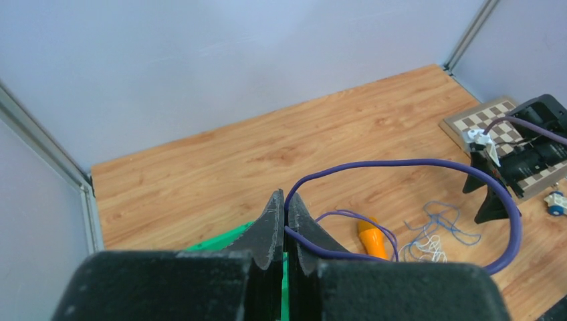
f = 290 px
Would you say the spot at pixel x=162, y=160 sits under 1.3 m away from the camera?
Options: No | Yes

Yes

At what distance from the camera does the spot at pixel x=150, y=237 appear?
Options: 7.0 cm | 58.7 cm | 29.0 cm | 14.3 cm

58.7 cm

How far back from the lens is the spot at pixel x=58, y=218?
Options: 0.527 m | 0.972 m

0.527 m

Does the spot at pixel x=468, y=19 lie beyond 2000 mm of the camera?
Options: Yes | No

No

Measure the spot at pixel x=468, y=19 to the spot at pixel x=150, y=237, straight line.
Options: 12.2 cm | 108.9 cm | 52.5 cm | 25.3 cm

108.9 cm

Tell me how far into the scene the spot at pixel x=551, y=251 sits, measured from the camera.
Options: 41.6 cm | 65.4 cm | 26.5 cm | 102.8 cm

65.4 cm

